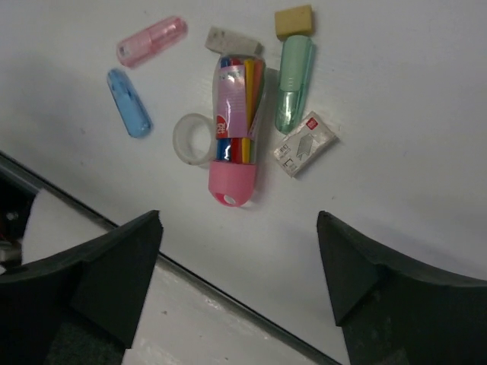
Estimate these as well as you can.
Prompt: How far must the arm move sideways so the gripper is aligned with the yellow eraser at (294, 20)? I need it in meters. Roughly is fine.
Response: That's 0.04 m to the right.

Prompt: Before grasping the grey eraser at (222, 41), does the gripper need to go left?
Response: Yes.

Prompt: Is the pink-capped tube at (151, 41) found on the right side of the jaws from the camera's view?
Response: No.

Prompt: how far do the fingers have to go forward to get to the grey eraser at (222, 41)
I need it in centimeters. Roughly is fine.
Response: 21 cm.

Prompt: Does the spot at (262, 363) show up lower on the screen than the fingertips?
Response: Yes.

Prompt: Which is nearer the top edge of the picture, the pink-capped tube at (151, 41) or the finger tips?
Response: The pink-capped tube at (151, 41) is nearer the top of the picture than the finger tips.

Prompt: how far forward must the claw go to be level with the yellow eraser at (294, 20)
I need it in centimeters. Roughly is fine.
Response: 19 cm from the fingertips.

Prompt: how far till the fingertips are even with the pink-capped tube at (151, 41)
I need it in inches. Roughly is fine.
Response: It's 9 in.

